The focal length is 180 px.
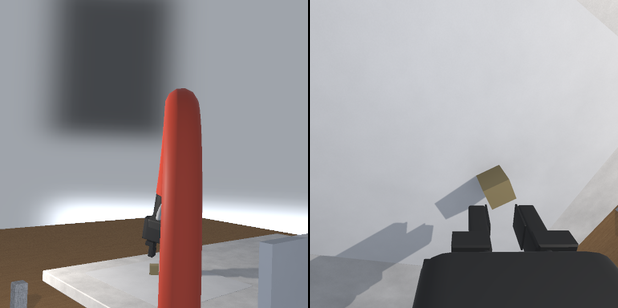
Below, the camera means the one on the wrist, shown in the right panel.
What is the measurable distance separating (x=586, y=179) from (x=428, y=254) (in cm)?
20.7

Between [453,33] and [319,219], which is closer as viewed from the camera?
[453,33]

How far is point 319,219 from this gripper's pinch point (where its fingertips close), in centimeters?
16.6

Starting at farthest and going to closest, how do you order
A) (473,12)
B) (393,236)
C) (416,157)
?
1. (393,236)
2. (416,157)
3. (473,12)

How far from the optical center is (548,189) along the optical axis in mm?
211

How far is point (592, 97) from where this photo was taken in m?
0.167

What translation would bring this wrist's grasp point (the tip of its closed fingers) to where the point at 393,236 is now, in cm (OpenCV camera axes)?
(-10.6, 3.8, 4.7)

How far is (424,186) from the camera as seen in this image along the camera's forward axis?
17.7cm

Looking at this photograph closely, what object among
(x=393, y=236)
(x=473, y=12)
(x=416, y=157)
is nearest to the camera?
(x=473, y=12)

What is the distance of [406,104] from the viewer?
0.140 metres

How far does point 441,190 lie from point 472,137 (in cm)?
6.3

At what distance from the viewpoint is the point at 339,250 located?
7.66 inches

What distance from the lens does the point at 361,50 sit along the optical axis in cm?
12.1

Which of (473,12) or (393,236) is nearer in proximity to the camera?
(473,12)

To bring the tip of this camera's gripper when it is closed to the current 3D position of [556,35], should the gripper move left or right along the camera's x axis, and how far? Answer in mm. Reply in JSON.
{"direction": "right", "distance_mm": 40}

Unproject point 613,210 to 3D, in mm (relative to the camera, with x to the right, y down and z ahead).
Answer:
(1094, 416, 1350)

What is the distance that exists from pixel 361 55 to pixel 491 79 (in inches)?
3.59

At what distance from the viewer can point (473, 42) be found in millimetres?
130

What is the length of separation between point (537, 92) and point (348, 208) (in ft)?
0.652

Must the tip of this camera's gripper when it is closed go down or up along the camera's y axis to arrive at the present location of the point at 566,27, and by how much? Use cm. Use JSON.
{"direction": "up", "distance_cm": 14.4}

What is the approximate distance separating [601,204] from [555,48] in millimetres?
207

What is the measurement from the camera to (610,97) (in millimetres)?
171

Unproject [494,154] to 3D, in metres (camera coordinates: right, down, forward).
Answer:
(0.029, 0.000, 0.175)

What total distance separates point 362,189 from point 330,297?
0.171 meters

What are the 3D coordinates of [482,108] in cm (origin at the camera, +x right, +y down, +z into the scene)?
(1.6, -3.8, 15.3)

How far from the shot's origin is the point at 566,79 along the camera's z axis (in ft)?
0.508
